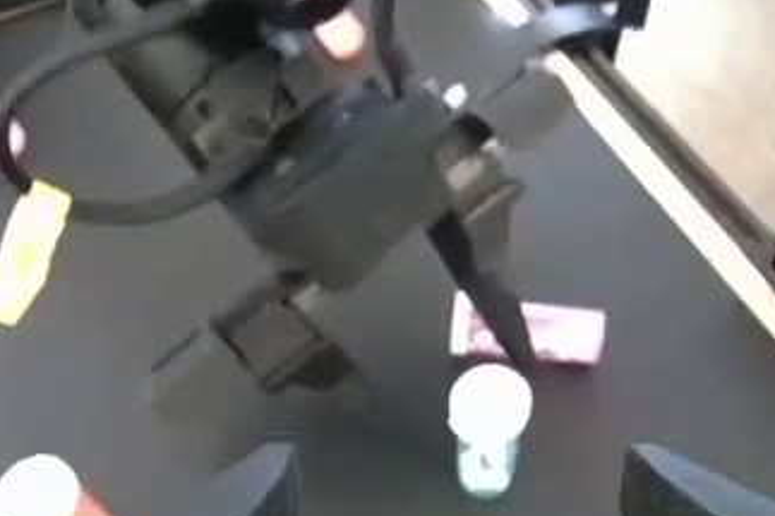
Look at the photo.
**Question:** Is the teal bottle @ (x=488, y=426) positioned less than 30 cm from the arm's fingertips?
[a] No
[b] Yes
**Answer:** [b]

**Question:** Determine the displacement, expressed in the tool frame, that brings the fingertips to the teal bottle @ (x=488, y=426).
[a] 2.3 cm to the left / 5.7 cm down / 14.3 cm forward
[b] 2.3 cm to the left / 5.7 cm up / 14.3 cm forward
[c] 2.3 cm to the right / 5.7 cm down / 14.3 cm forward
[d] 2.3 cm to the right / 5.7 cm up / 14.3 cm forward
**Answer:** [c]

